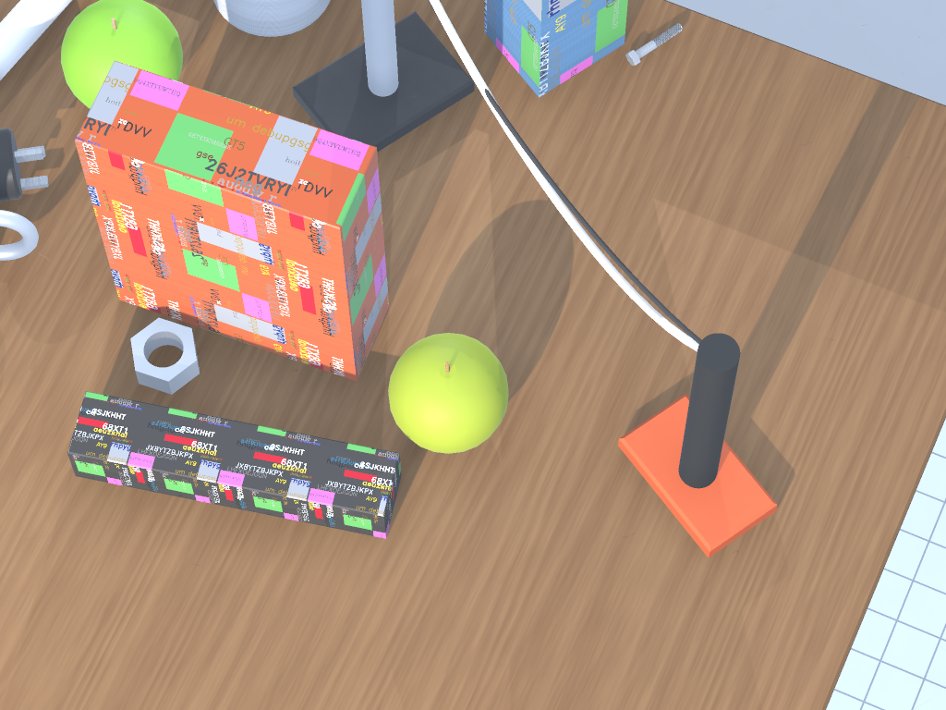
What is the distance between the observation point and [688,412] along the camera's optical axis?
161.9 centimetres

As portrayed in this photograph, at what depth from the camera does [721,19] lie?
2.547m

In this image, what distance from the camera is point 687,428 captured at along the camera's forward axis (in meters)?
1.635

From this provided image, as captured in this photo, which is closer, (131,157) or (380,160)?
(131,157)

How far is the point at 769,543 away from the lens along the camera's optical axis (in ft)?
5.579

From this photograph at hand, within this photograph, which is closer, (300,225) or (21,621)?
(300,225)

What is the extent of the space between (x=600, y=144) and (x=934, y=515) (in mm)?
948

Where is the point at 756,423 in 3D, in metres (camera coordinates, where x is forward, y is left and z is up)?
(1.733, -0.176, -0.043)

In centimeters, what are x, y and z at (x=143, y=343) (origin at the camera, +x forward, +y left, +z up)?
(173.6, 20.5, 0.7)

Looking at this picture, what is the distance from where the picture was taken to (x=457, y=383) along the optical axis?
167.3cm

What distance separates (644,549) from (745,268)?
0.664ft

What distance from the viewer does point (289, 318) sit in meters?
1.696

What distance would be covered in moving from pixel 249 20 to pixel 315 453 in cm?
32.2

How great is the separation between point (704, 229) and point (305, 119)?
0.270 meters

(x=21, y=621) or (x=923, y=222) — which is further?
(x=923, y=222)

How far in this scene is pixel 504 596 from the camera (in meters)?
1.687

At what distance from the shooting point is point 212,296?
1.709m

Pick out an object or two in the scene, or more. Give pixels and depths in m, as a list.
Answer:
- bolt (652, 44): 1.838 m
- nut (156, 339): 1.747 m
